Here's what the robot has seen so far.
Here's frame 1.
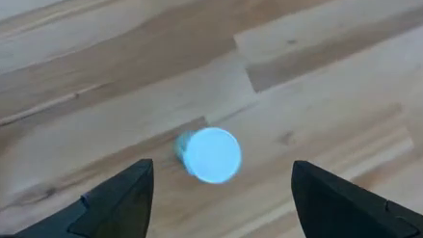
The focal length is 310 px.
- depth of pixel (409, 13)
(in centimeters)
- 25.5 cm
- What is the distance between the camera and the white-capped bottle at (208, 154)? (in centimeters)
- 15.0 cm
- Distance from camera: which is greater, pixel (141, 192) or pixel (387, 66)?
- pixel (387, 66)
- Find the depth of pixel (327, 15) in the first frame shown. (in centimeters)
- 23.6 cm
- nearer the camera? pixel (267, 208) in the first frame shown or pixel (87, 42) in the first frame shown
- pixel (87, 42) in the first frame shown
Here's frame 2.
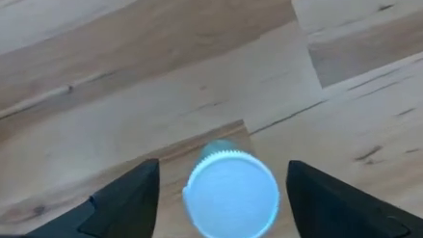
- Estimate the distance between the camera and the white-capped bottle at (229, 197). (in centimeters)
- 8.8 cm
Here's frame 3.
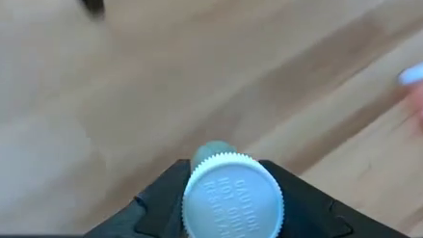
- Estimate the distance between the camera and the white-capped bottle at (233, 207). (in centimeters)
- 8.0 cm
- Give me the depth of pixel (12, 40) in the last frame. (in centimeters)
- 21.8 cm
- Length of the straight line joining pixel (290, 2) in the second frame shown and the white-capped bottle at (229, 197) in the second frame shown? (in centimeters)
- 10.0 cm
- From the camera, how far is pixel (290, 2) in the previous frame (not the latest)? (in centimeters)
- 14.5 cm
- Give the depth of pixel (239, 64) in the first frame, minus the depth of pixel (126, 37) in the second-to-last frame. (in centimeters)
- 7.4 cm
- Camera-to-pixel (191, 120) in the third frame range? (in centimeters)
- 24.3 cm
